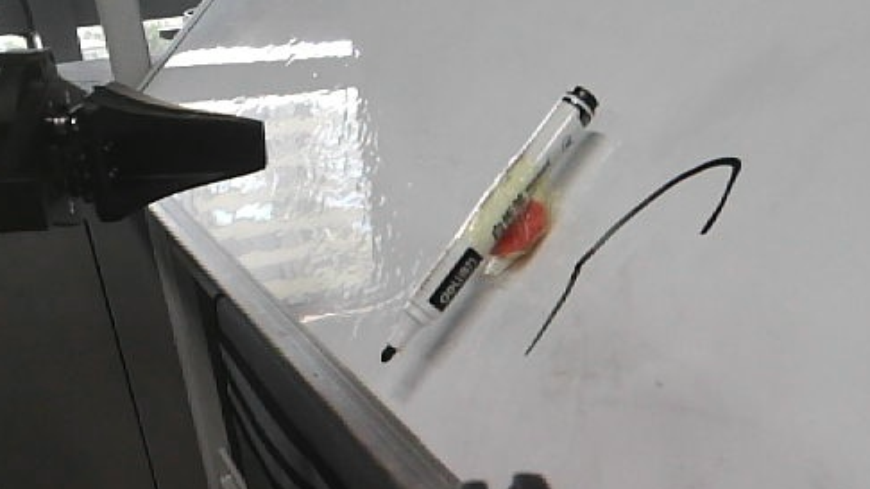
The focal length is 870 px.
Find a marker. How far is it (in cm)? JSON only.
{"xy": [559, 133], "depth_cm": 35.6}
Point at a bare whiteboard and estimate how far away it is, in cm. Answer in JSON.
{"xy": [790, 414], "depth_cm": 25.2}
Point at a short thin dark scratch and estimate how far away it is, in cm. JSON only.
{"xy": [731, 163], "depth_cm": 31.2}
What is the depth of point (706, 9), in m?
0.364
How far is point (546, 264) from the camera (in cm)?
35.2
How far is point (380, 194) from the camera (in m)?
0.470
